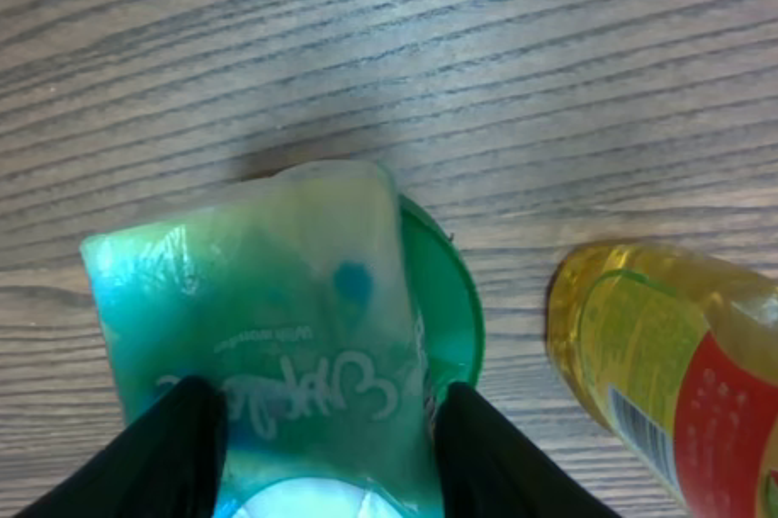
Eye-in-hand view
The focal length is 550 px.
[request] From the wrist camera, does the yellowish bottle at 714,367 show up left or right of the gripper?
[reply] That's right.
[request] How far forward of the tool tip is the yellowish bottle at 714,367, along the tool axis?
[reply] The yellowish bottle at 714,367: 0.7 inches.
